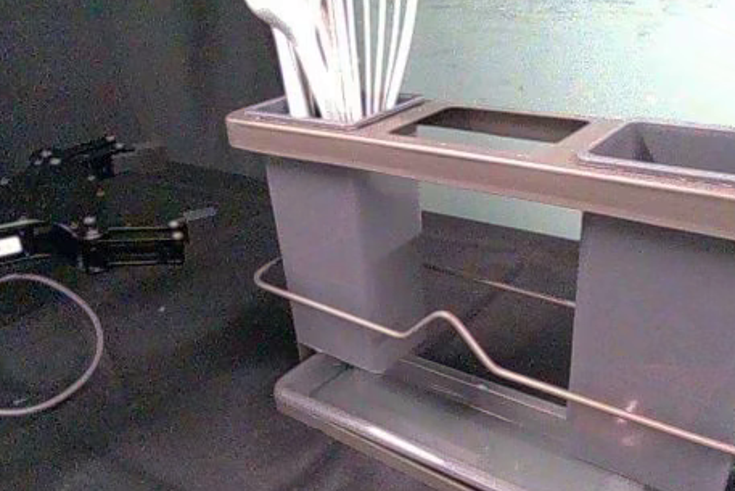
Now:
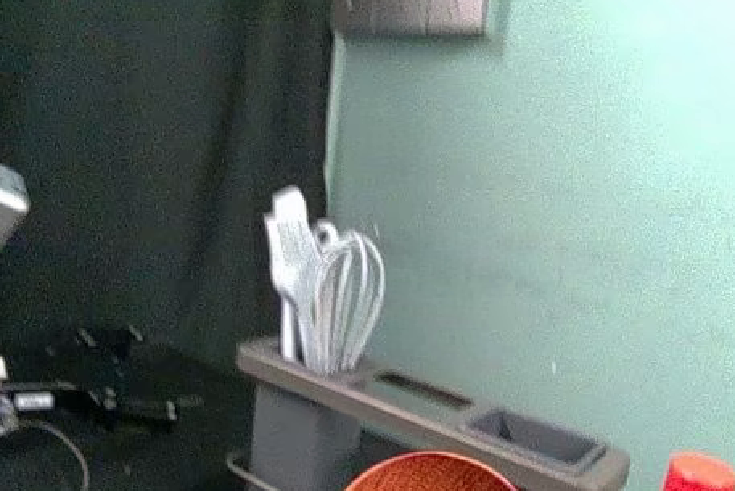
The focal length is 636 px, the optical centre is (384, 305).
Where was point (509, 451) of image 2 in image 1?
[673, 177]
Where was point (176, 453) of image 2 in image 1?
[214, 280]
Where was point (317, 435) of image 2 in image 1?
[361, 218]
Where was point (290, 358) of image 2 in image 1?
[301, 115]
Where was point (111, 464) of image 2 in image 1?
[141, 306]
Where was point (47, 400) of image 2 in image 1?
[12, 243]
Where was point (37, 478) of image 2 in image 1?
[60, 336]
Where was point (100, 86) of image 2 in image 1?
out of view
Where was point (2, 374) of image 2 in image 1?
out of view
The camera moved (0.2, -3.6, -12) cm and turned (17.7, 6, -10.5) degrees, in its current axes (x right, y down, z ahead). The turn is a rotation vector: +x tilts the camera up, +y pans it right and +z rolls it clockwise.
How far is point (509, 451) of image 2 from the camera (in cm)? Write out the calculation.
Match in image 1: (673, 177)
Lens distortion: small
Corrected for the turn = (673, 177) rotated by (-17.7, -6, 10.5) degrees = (595, 422)
Shift in x = 595 - 509 = 86 px
Pixels from centre = 595 - 384 = 211 px
Depth = (focal length * move right - pixels from centre * move ahead) / shift = (636 * 0.2 - 211 * (-12)) / 86 = (127.2 - (-2532)) / 86 = 2659.2 / 86 = 30.9 cm
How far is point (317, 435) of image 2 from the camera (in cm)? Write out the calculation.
Match in image 1: (361, 218)
Lens distortion: small
Corrected for the turn = (361, 218) rotated by (-17.7, -6, 10.5) degrees = (292, 406)
Shift in y = 406 - 435 = -29 px
Pixels from centre = 406 - 305 = 101 px
Depth = (focal length * move down - pixels from centre * move ahead) / shift = (636 * (-3.6) - 101 * (-12)) / (-29) = (-2289.6 - (-1212)) / (-29) = -1077.6 / (-29) = 37.2 cm
